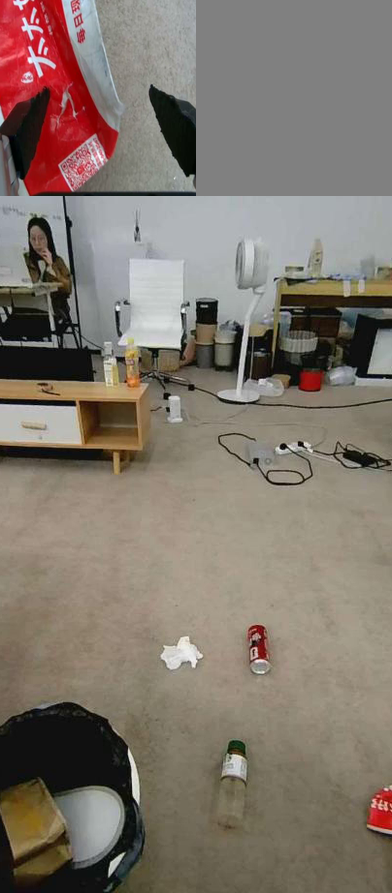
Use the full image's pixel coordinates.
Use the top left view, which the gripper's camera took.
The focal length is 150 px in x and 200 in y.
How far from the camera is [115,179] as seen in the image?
0.577 feet

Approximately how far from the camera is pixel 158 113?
120 millimetres

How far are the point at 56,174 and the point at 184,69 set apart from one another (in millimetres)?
271

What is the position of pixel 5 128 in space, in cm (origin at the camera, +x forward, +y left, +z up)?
(7.7, 5.1, -1.3)

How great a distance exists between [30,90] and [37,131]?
0.103 ft

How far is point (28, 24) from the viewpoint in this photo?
11.9cm

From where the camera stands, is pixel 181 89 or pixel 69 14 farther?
pixel 181 89

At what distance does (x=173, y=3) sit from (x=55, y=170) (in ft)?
1.007

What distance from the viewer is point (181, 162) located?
0.311 ft

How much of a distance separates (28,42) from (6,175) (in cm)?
8.7

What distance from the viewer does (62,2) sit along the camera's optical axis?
0.102m

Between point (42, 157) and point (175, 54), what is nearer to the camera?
point (42, 157)

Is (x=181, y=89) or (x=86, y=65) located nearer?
(x=86, y=65)

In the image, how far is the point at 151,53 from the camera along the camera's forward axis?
0.237 m

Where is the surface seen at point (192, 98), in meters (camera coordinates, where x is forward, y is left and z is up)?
(0.287, -0.178, 0.000)

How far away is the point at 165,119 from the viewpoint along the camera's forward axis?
0.111m

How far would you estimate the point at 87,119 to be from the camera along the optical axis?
0.125m
